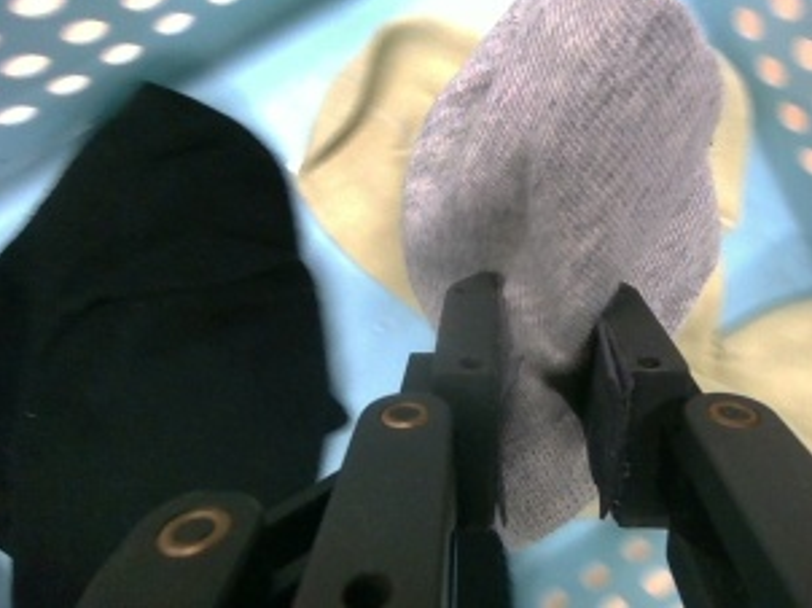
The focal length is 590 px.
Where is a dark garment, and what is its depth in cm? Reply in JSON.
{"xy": [122, 386], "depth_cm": 16.5}
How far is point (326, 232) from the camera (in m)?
0.18
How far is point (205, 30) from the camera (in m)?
0.15
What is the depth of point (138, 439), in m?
0.17
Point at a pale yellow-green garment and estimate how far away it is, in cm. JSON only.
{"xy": [789, 361], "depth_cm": 17.9}
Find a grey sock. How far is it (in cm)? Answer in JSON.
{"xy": [563, 192], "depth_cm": 9.1}
